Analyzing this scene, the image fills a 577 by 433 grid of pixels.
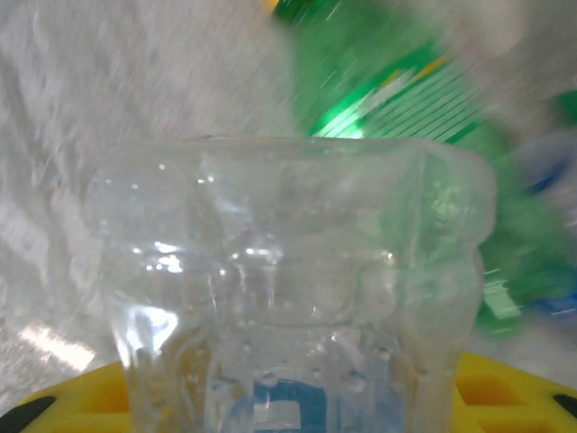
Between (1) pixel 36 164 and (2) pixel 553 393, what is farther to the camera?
(1) pixel 36 164

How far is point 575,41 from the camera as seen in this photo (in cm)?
20.1

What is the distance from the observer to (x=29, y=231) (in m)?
0.138

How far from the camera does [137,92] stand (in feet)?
0.481

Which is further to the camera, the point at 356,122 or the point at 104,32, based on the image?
the point at 104,32

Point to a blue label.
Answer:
(307,408)

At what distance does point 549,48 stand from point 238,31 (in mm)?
168

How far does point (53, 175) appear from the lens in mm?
140

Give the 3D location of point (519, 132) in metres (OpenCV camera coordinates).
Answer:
(0.122, -0.044, 0.193)

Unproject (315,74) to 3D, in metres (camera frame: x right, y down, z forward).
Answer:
(0.012, -0.063, 0.165)

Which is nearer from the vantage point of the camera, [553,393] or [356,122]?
[553,393]

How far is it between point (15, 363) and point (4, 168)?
0.072m

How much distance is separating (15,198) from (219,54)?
96mm

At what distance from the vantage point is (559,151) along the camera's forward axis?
15.1 centimetres

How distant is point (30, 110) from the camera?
0.138 metres

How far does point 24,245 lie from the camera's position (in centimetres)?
13.8

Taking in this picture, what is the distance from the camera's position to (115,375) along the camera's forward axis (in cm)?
7.2
